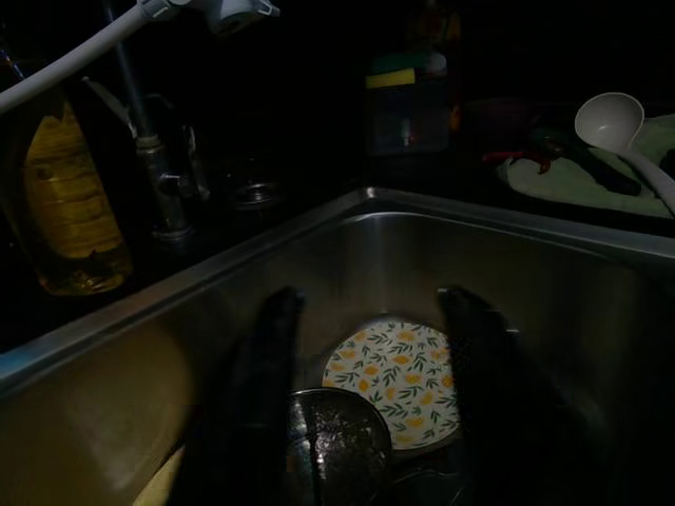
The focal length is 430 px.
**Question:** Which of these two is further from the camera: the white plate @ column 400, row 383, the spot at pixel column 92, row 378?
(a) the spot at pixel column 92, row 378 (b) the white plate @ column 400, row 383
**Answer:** b

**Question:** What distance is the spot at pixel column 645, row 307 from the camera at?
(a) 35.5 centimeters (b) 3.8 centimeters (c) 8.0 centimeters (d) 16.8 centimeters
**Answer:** a

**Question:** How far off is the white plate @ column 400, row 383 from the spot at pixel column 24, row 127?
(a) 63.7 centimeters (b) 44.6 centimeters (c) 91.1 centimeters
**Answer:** b

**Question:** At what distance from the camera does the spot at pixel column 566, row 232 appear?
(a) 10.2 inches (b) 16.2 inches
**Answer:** b

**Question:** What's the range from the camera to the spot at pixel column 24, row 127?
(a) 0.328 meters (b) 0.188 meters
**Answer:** a

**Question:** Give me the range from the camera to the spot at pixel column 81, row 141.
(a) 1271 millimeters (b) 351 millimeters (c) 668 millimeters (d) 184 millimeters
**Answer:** b

